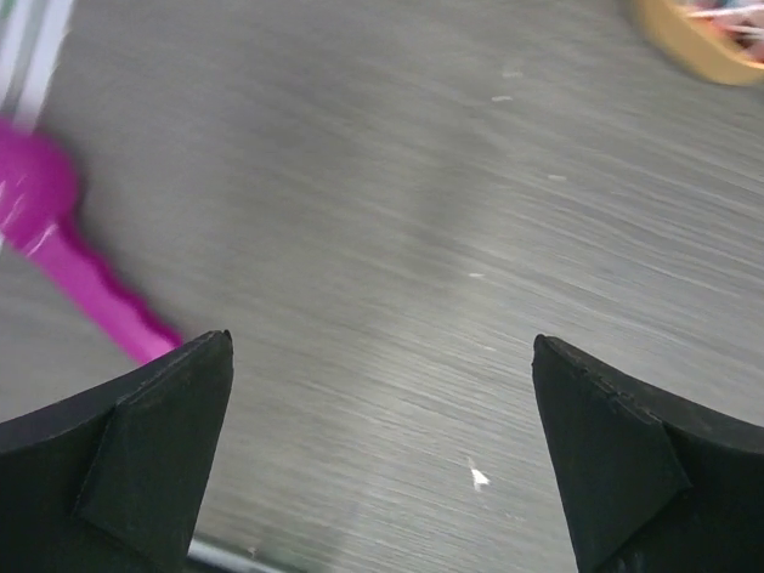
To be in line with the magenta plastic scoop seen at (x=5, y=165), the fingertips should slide 19 cm to the left.
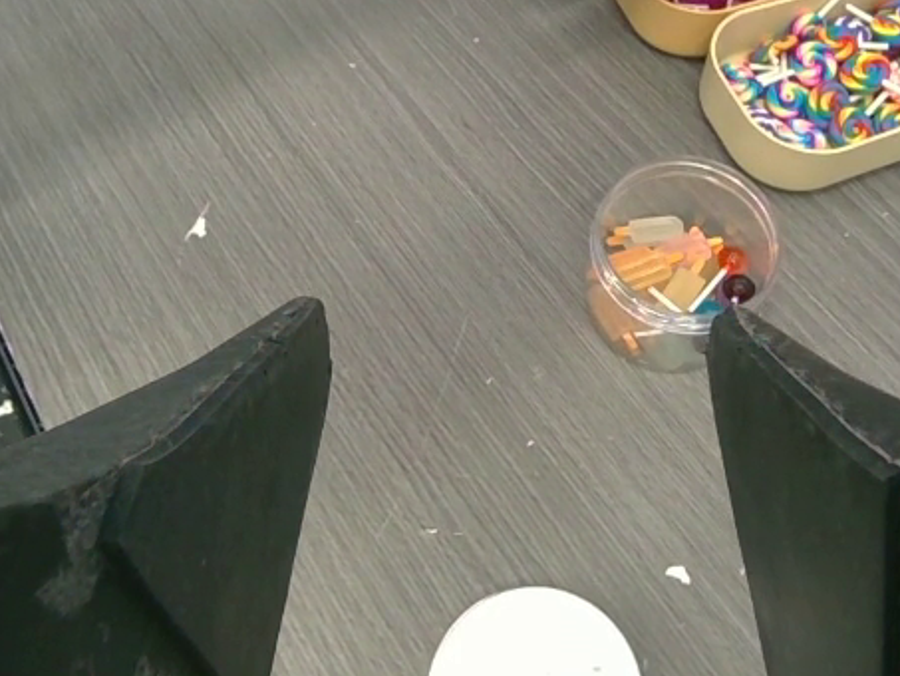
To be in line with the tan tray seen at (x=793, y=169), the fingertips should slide 14 cm to the right.
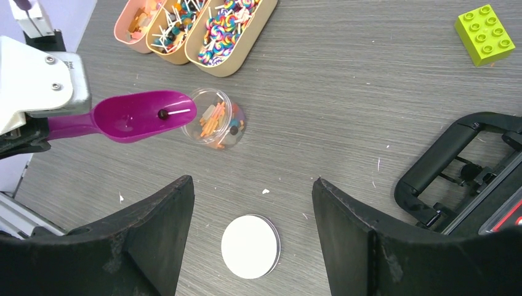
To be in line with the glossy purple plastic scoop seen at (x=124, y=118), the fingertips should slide 17 cm to the left.
